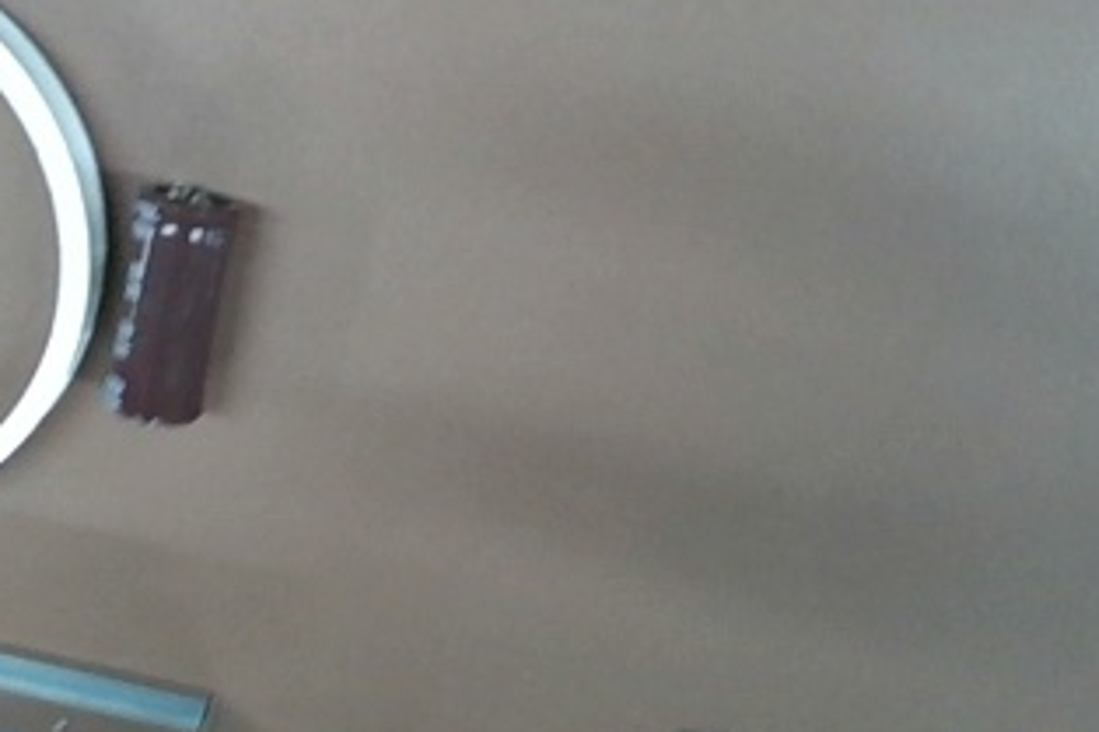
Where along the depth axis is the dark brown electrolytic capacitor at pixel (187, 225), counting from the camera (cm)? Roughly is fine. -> Around 36 cm.
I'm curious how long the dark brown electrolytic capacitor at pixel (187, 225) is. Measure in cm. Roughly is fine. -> It comes to about 6 cm.
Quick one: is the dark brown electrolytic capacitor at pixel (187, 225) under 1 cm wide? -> no
